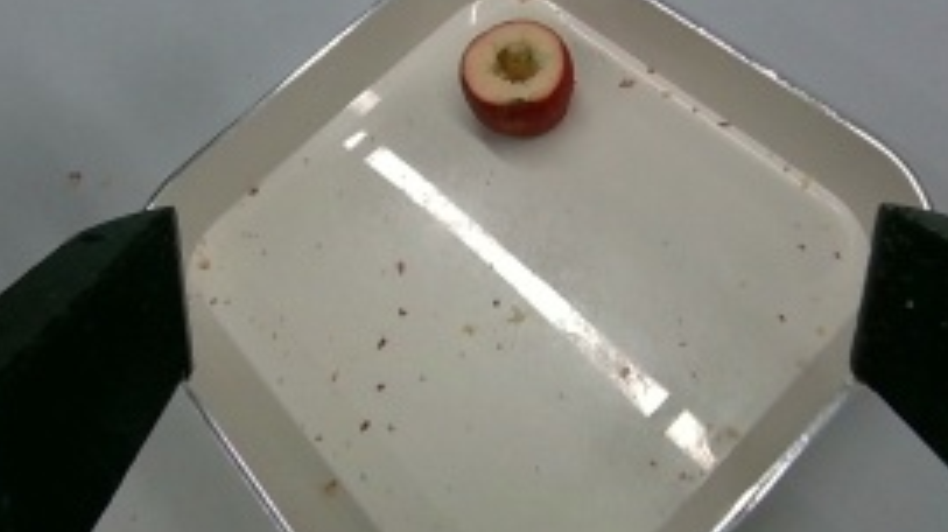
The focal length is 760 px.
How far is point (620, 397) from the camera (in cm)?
17.0
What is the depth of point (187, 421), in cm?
18.9
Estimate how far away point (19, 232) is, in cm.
22.7
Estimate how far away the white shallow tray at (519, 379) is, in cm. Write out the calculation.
Actual span: about 15.6 cm
Opposite edges: (276, 512), (768, 70)
Span in pixels = sqrt((768 - 276)^2 + (512 - 70)^2) = 661 px
Depth = focal length * actual span / span in pixels = 760 * 15.6 / 661 = 17.9 cm
